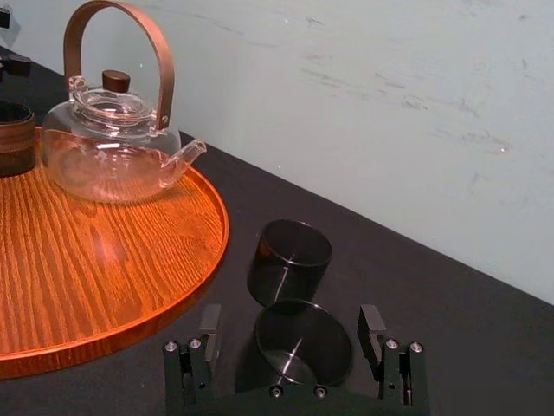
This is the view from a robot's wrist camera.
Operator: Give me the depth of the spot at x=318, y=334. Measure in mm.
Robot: The camera is 254 mm from the spot at x=318, y=334.
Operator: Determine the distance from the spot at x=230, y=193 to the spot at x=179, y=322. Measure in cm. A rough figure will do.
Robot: About 22 cm apart.
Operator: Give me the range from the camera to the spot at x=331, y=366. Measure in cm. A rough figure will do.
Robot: The spot at x=331, y=366 sits about 24 cm away.
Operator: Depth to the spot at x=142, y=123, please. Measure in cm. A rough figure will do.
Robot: Somewhere near 35 cm.
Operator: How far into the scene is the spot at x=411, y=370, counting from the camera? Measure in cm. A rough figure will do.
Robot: Roughly 14 cm.
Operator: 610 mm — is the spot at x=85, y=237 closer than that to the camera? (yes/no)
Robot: yes
